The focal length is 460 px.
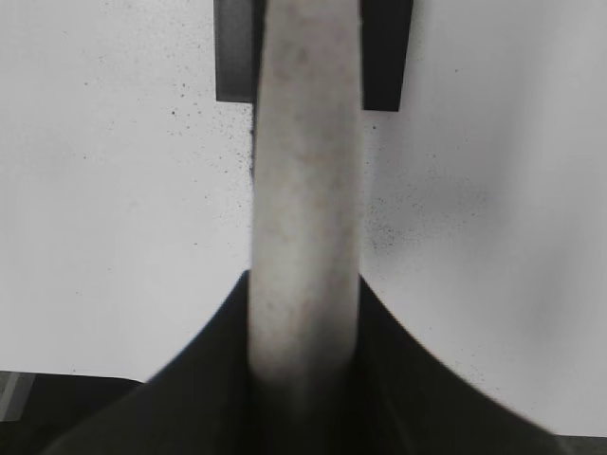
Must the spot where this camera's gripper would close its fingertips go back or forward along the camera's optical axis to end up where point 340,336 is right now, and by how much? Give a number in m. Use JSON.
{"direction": "back", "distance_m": 0.047}

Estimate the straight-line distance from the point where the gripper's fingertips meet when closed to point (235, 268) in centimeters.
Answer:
12.4

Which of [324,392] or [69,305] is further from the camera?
[69,305]

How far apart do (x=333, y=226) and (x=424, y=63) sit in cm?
15.1

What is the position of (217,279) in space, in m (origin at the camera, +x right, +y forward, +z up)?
(-0.046, 0.243, -0.036)

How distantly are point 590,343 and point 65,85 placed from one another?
294mm

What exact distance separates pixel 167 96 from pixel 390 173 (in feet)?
0.349

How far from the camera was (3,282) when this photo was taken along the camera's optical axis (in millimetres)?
246

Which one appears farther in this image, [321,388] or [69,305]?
[69,305]

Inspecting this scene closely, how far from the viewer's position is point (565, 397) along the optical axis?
273mm

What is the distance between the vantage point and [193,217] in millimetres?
229

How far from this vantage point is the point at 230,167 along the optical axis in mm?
218

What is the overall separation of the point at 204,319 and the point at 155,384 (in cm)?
18.8

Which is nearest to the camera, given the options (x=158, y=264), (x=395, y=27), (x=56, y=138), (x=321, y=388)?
(x=321, y=388)

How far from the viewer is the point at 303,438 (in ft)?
0.246

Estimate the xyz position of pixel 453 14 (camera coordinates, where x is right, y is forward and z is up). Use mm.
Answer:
(60, 189, 79)

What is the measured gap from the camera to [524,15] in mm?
189

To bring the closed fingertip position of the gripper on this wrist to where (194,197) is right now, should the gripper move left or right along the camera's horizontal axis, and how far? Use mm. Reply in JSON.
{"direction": "left", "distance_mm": 52}

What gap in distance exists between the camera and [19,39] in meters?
0.196

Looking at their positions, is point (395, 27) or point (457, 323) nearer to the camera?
point (395, 27)

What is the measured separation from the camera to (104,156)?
0.216 m

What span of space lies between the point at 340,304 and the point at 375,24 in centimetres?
14.7

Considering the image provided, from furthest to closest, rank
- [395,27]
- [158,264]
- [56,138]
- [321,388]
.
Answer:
1. [158,264]
2. [56,138]
3. [395,27]
4. [321,388]

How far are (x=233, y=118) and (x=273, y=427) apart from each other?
156 mm

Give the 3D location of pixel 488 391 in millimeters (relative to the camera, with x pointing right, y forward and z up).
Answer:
(106, 272, -105)

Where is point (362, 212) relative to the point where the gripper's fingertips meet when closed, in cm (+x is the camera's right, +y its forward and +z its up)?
(2.9, 10.5, 2.4)

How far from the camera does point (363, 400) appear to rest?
0.260 ft
